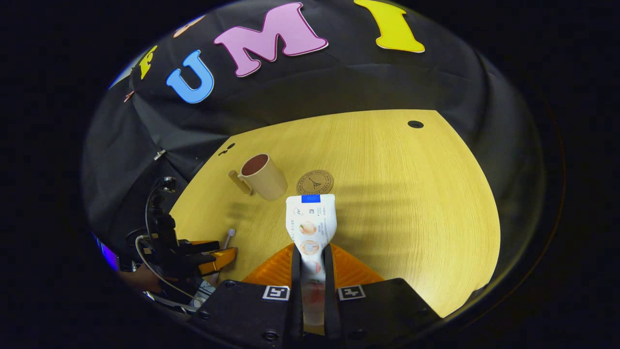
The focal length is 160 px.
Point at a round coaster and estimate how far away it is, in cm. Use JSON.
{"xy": [315, 184], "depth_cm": 36.7}
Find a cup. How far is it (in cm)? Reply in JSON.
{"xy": [261, 180], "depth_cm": 32.8}
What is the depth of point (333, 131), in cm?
52.5
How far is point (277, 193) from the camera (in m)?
0.367
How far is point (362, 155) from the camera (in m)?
0.389
